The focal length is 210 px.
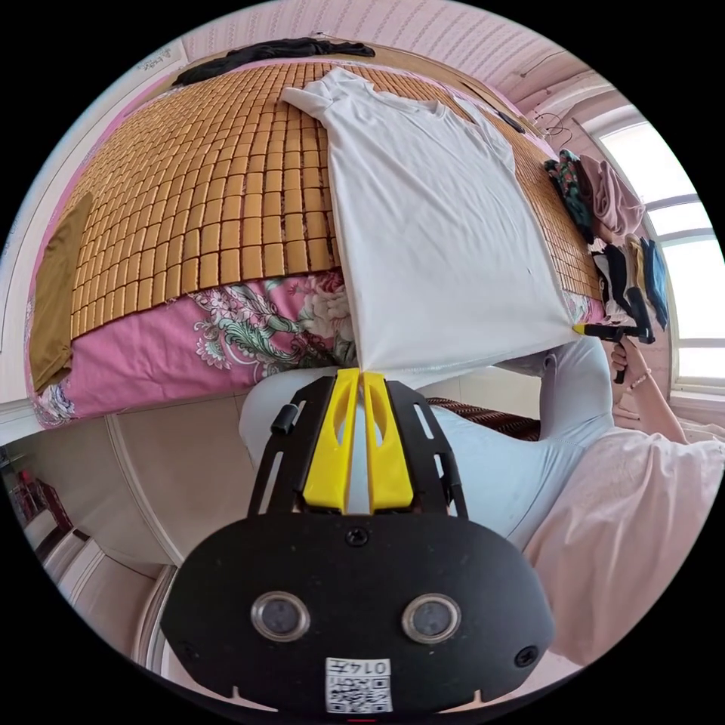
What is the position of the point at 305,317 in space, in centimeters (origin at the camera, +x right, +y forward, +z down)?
(-6.8, 23.1, -5.9)

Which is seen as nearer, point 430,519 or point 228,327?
point 430,519

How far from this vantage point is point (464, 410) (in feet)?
2.098

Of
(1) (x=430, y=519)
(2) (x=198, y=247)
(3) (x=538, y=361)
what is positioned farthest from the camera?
(3) (x=538, y=361)

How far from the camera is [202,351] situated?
0.205 meters

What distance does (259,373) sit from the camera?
241 millimetres

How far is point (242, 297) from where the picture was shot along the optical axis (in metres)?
0.213

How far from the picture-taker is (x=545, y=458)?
25.4 centimetres

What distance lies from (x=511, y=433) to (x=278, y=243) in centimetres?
57.8

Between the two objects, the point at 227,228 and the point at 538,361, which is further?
the point at 538,361

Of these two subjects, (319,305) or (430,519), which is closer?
(430,519)

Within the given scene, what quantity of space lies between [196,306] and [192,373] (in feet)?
0.262

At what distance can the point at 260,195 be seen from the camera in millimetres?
202

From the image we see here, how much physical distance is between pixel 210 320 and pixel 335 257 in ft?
0.541

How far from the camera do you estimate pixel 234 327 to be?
21.0cm

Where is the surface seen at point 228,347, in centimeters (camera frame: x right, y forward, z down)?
(-15.8, 21.4, -2.6)

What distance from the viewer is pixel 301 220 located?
218mm

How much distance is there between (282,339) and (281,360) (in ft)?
0.086

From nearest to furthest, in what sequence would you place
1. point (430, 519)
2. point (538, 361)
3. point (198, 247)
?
point (430, 519)
point (198, 247)
point (538, 361)

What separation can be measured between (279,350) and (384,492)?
211 millimetres

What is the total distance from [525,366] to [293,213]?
0.765 metres

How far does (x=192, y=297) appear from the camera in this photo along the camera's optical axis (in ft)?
0.620

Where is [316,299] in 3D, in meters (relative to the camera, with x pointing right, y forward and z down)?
(-0.057, 0.232, -0.081)
